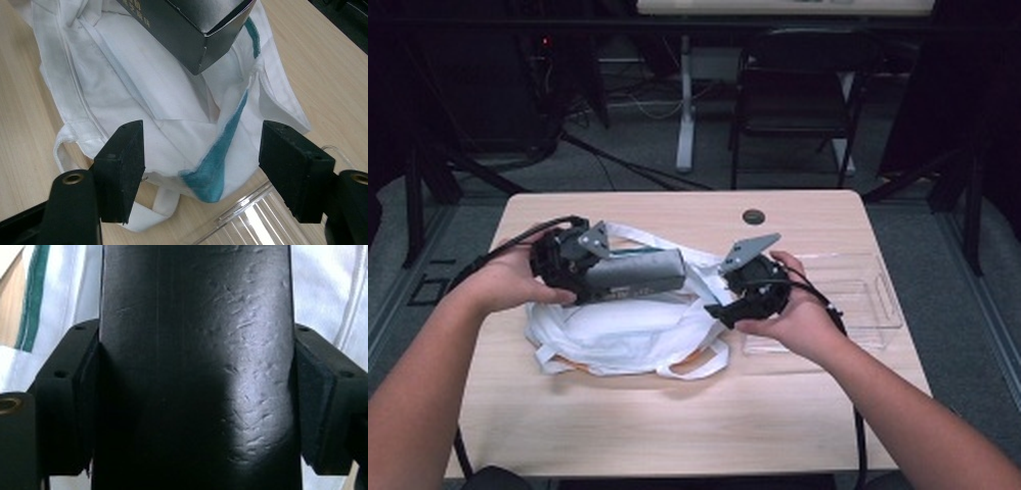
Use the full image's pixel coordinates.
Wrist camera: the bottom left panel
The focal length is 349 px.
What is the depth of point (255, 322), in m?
0.09
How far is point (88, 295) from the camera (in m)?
0.22
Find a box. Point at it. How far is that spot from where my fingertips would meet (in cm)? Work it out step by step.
Where the fingertips would meet: pixel (197, 352), depth ~ 11.2 cm
Box: pixel (195, 298), depth ~ 9.3 cm
Forward = object depth - fingertip depth = 9.3 - 11.2 = -1.9 cm
Right of the fingertips ~ -0.2 cm
Down from the fingertips ~ -1.5 cm
Straight-line distance = sqrt(forward**2 + right**2 + down**2) = sqrt((-1.9)**2 + (-0.2)**2 + (-1.5)**2) = 2.4 cm
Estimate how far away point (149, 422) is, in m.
0.09
